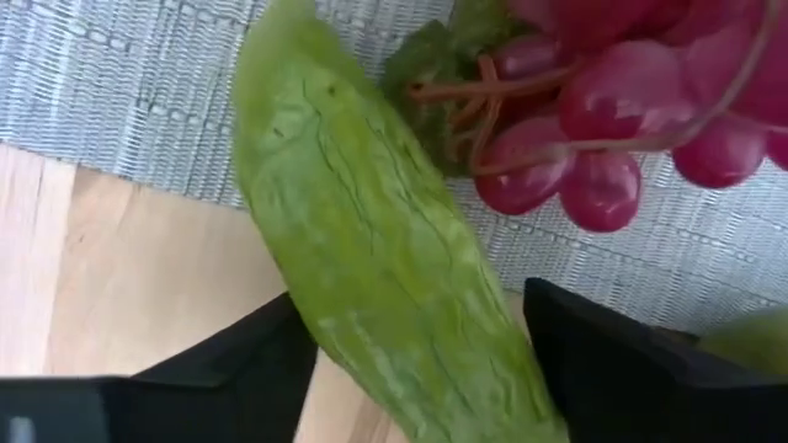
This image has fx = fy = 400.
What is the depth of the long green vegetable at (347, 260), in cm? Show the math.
True span ≈ 3.6 cm
Edge pixels: (289, 292), (453, 203)
Span in pixels = sqrt((453 - 289)^2 + (292 - 203)^2) = 187 px
Depth = focal length * true span / span in pixels = 400 * 3.6 / 187 = 7.7 cm
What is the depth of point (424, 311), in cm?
7.5
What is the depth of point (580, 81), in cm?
6.9
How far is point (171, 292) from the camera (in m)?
0.103
